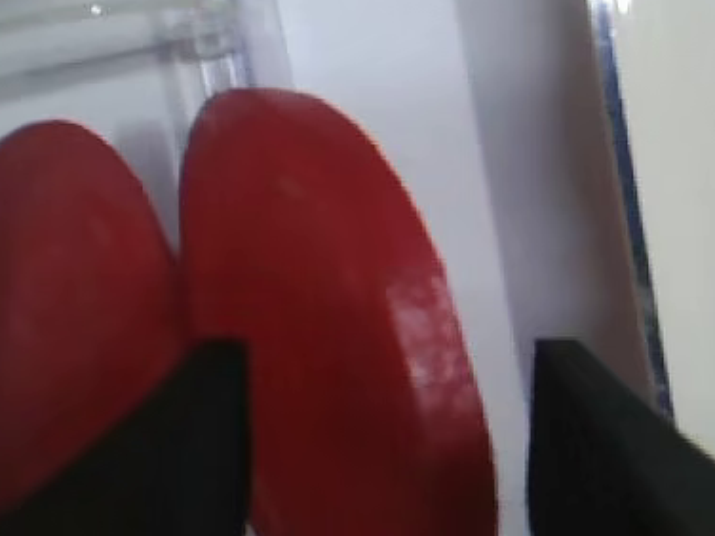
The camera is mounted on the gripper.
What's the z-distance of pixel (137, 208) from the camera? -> 14.5 cm
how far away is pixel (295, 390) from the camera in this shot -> 11.9 cm
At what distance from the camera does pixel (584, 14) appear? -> 16.3 cm
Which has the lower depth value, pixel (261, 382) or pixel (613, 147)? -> pixel (261, 382)
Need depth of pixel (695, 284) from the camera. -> 16.8 cm
